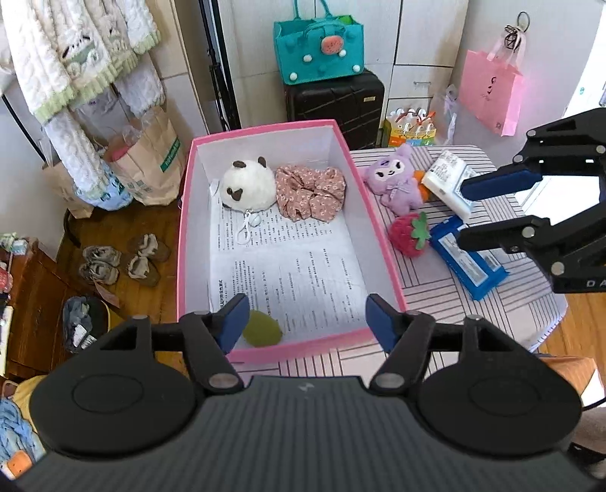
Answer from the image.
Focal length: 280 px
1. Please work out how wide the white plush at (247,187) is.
0.078 meters.
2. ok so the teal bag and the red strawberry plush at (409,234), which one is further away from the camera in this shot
The teal bag.
